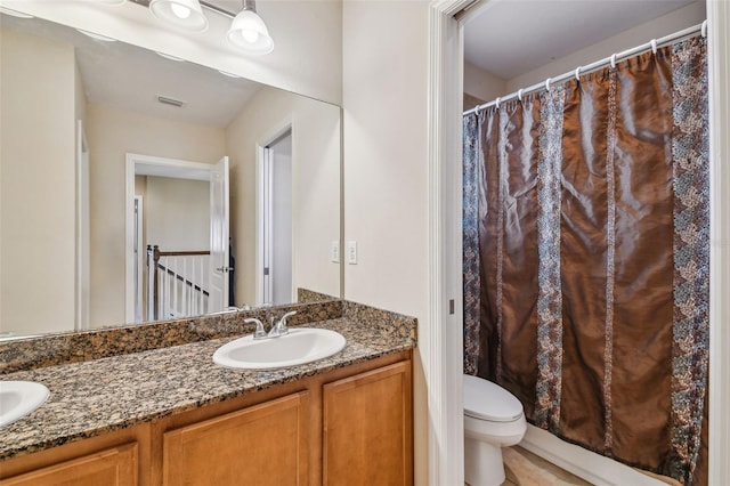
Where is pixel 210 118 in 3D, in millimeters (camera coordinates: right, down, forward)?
(-678, -548, 1489)

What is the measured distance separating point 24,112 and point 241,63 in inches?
30.1

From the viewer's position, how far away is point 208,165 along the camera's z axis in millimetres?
1487

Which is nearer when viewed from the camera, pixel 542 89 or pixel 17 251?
pixel 17 251

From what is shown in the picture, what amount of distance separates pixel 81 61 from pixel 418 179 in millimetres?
1282

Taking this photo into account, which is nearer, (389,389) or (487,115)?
(389,389)

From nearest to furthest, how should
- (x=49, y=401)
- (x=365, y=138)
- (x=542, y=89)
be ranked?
(x=49, y=401) → (x=365, y=138) → (x=542, y=89)

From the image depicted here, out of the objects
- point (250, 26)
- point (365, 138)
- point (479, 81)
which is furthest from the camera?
point (479, 81)

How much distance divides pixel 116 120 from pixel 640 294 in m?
2.33

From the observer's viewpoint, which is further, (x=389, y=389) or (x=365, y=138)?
(x=365, y=138)

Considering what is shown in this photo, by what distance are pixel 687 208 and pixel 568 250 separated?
0.50 meters

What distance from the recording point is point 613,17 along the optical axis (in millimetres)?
1900

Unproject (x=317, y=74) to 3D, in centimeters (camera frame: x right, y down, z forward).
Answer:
(-24, -84, 170)

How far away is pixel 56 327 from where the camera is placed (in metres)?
1.11

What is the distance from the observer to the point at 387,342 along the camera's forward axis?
138 cm

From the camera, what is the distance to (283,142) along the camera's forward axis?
1.71 metres

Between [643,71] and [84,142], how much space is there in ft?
7.67

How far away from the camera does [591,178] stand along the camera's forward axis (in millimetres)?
1721

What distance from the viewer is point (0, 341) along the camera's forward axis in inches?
40.3

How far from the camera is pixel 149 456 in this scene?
0.84 metres

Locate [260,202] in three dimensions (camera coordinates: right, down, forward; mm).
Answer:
(-518, -201, 1686)

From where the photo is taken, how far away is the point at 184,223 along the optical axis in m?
1.42

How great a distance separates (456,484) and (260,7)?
2.16m
